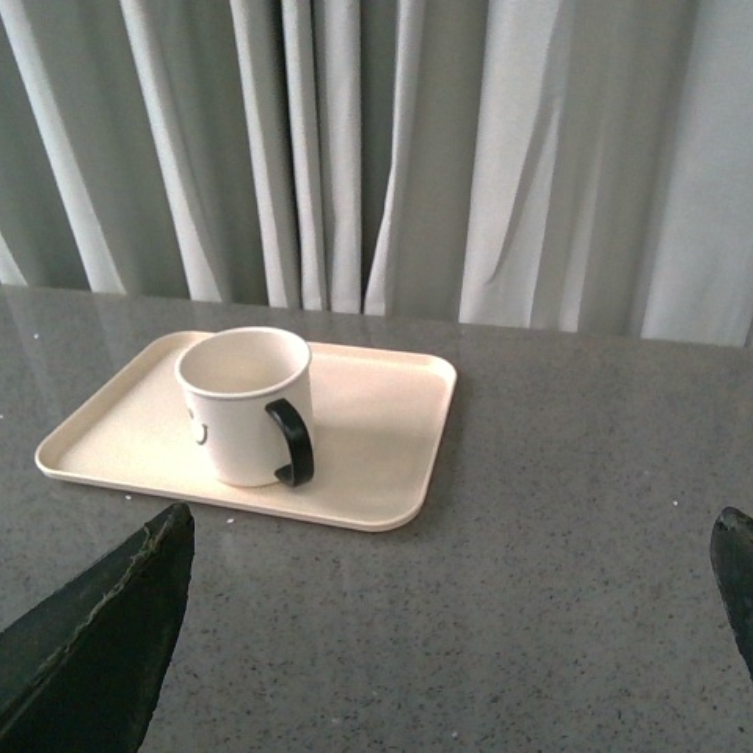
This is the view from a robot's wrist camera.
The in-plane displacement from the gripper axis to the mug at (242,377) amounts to 13.3 cm left and 16.8 cm down.
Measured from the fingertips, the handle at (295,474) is 33.1 cm away.
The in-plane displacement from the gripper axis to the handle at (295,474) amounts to 8.0 cm left and 19.3 cm down.
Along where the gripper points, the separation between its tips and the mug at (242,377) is 34.5 cm.
